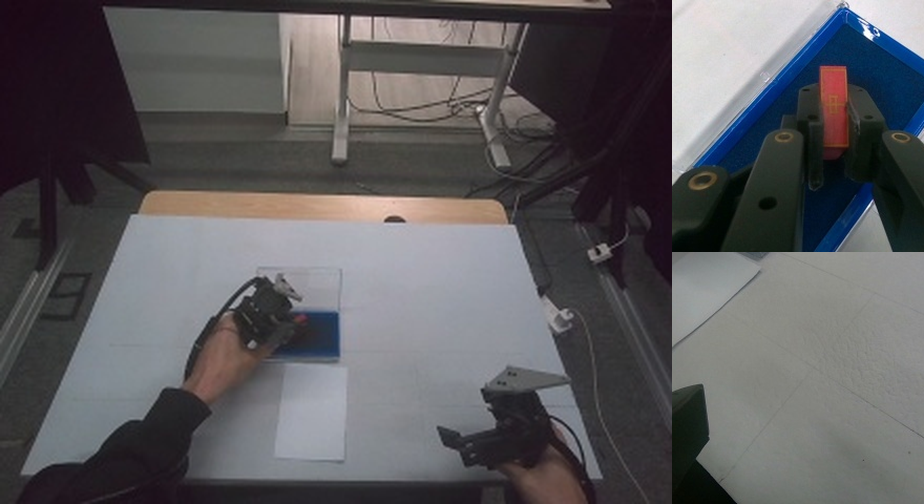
Operator: Which is closer to the camera if you compare the surface at x=787, y=131 and the surface at x=760, y=74?
Robot: The surface at x=787, y=131
Operator: Tell me whether the surface at x=883, y=200 is closer to the camera than the small red rectangular chip at x=834, y=112.
Robot: Yes
Operator: How far away does the surface at x=677, y=217 sit from the point where this was shot? Answer in mm.
Robot: About 53 millimetres
Operator: Could you tell me how far apart the small red rectangular chip at x=834, y=112 and the surface at x=677, y=217 really are? Answer in mm.
Robot: About 70 millimetres
Operator: Can you tell how far the surface at x=692, y=135 is from the camera? Answer in mm.
Robot: About 146 millimetres
